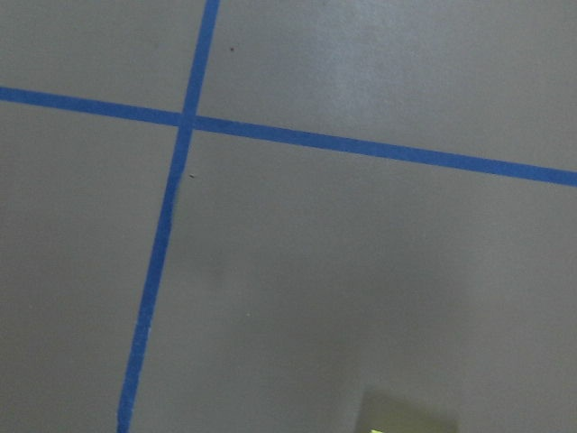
Prompt: Give me the depth of the point at column 315, row 168. (in mm) A rough figure will do.
Response: Depth: 286 mm.

Prompt: From this vantage point, how far off is the point at column 325, row 389, in mm? A rough figure will do.
Response: 271 mm.

Prompt: Guess how far the point at column 310, row 292 is from the lens. (in mm) A rough figure will do.
Response: Close to 278 mm.

Prompt: Based on this photo, what's the distance between the point at column 430, row 31 and the point at column 315, row 168, in mm? A rough figure will do.
Response: Around 129 mm, point to point.

